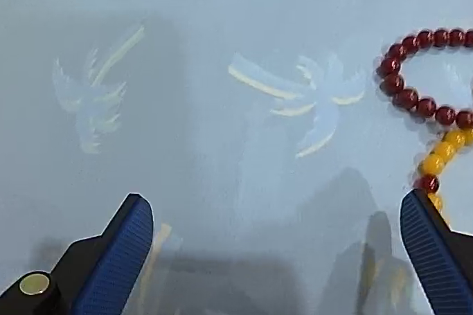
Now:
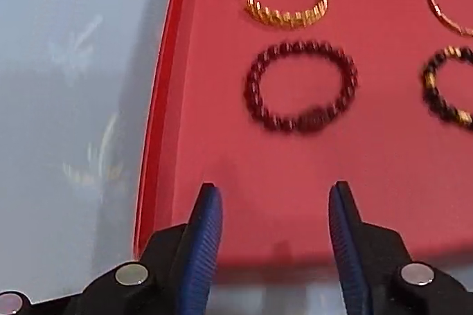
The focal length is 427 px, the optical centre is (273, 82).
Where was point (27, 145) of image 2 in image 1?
out of view
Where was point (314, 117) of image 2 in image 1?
out of view
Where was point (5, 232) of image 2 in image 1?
out of view
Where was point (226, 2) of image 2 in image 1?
out of view
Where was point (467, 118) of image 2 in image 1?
out of view
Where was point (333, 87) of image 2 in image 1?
out of view
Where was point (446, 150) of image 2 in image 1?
out of view
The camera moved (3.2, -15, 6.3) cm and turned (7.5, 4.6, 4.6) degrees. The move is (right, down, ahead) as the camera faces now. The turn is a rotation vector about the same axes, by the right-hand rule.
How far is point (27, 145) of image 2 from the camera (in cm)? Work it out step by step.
Match in image 1: out of view, so can't triangulate
Estimated depth ≈ 19.7 cm
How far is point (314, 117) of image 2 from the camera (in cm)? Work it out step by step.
Match in image 1: out of view, so can't triangulate
Estimated depth ≈ 21.4 cm
